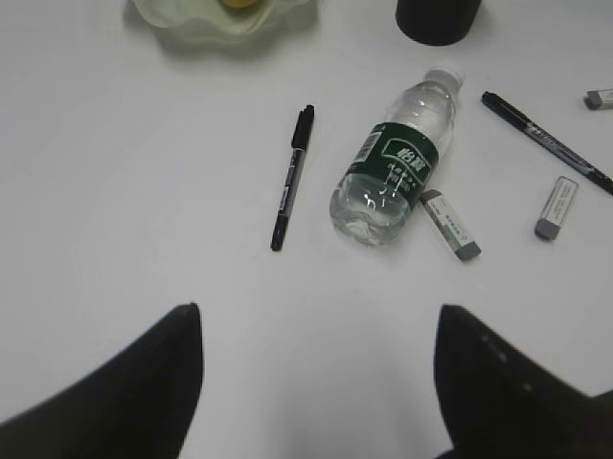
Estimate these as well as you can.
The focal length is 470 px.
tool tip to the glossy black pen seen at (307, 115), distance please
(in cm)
31.8
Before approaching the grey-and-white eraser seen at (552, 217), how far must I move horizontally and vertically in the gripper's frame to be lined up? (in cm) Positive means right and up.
18.9, -6.4
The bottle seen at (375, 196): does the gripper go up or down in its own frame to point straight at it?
down
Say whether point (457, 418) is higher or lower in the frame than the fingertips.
lower
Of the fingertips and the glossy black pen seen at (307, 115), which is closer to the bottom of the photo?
the fingertips
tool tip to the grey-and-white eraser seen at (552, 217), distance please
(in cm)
31.8
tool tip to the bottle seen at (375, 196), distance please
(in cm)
22.3
